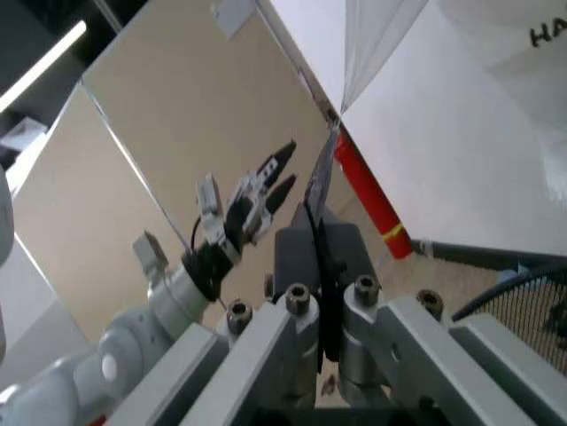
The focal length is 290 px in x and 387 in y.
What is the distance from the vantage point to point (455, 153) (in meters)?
0.62

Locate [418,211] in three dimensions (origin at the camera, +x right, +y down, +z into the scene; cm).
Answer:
(41.7, -0.7, 87.0)

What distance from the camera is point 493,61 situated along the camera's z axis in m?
0.45

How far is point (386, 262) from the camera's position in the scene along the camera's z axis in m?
1.14

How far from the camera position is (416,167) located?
2.510 ft

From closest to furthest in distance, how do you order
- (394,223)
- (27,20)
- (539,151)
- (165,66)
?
(539,151), (394,223), (165,66), (27,20)

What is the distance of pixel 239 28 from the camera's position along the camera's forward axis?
218.1 cm

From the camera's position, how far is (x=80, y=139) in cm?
223.0

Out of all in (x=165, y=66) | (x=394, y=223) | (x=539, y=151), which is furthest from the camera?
(x=165, y=66)

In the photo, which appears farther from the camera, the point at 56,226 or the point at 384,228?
the point at 56,226

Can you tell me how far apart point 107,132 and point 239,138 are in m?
1.03

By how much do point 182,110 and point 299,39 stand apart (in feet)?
5.03

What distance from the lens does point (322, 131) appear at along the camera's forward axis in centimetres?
226.1

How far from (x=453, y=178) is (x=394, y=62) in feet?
0.80

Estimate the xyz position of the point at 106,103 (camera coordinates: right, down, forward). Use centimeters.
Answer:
(-132.2, -63.2, 216.4)

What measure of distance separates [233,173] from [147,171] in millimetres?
662

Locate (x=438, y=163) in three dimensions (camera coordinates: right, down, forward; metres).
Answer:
(0.375, -0.091, 0.685)

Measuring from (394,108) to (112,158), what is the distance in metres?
2.22

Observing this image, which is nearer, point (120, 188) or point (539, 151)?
point (539, 151)

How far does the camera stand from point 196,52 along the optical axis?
85.64 inches

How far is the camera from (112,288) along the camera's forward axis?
7.691ft

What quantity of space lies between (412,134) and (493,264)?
1.006 feet

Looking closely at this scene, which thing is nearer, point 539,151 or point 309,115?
point 539,151
